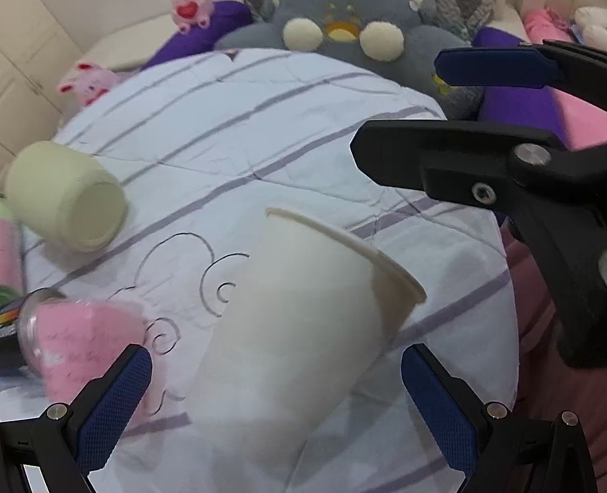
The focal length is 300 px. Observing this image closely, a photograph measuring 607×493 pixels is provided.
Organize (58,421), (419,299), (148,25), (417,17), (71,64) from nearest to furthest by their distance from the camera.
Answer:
1. (58,421)
2. (419,299)
3. (417,17)
4. (148,25)
5. (71,64)

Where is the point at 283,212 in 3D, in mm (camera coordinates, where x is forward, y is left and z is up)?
(101, 7, 11)

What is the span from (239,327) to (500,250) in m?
0.15

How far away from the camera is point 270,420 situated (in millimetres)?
89

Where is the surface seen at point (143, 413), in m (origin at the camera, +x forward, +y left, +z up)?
(0.141, 0.093, -0.099)

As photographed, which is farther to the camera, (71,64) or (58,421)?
(71,64)

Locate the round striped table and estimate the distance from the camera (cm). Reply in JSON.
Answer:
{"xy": [262, 133], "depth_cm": 20.5}

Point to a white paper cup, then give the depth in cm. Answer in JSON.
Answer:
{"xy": [306, 330], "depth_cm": 8.8}

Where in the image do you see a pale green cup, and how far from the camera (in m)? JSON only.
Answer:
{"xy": [70, 207], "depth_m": 0.150}

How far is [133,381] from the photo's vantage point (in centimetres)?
8.6

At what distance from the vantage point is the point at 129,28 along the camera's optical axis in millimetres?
1051

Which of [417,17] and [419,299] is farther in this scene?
[417,17]

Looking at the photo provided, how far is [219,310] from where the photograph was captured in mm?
161

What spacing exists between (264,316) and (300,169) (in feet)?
0.39

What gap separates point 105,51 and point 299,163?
149.8 centimetres

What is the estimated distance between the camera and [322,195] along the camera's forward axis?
6.94 inches

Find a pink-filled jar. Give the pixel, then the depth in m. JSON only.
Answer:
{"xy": [80, 344], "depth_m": 0.111}

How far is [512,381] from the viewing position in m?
0.12

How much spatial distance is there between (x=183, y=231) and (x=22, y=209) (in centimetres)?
14.0

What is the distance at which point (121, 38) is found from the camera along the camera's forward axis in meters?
1.00

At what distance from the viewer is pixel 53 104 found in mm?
1237
